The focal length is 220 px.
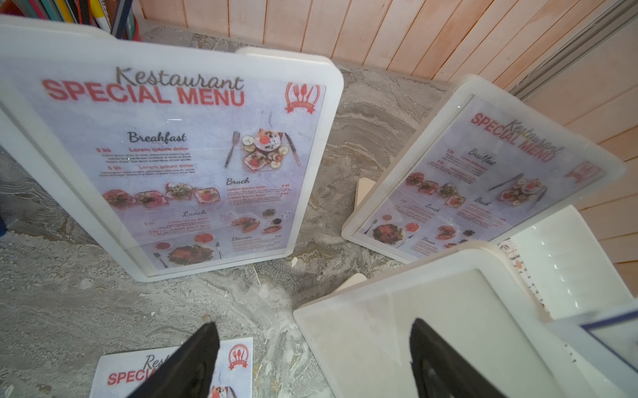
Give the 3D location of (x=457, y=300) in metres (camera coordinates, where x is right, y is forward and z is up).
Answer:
(0.078, 0.120, -0.049)

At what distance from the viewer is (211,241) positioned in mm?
211

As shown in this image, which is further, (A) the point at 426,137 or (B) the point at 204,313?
(B) the point at 204,313

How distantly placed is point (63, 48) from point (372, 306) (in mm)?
206

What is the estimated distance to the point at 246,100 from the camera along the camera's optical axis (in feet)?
0.40

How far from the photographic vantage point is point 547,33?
48.8 cm

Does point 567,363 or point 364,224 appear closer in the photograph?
point 567,363

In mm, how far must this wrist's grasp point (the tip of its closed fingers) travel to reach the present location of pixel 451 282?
78

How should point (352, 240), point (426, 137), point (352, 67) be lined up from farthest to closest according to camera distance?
point (352, 67) → point (352, 240) → point (426, 137)

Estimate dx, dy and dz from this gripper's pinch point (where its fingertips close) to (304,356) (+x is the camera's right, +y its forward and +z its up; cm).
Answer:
(-1.1, 15.9, -11.3)

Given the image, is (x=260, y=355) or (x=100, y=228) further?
(x=260, y=355)

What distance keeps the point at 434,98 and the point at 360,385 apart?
53.5 cm

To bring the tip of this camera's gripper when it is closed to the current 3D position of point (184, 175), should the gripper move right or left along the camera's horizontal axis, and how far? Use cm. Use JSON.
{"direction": "left", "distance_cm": 8.4}

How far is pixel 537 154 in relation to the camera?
7.47 inches

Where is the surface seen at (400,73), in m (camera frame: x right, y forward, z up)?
(0.207, 0.530, 0.290)

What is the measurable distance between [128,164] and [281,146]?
89 millimetres

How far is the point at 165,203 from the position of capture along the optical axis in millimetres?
159

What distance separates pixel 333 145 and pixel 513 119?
23.4 centimetres

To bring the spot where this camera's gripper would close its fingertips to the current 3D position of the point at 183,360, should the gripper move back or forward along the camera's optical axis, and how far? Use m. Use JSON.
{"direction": "back", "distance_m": 0.023}

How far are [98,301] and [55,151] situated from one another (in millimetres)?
180

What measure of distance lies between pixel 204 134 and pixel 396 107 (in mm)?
424

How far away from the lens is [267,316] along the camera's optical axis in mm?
258

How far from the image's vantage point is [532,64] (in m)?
0.55

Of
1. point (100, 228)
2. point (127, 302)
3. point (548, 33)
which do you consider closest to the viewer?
point (100, 228)

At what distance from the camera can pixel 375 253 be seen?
0.33 m

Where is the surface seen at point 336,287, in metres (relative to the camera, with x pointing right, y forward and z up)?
(0.030, 0.292, -0.103)

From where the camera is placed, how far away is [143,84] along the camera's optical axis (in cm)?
10.2
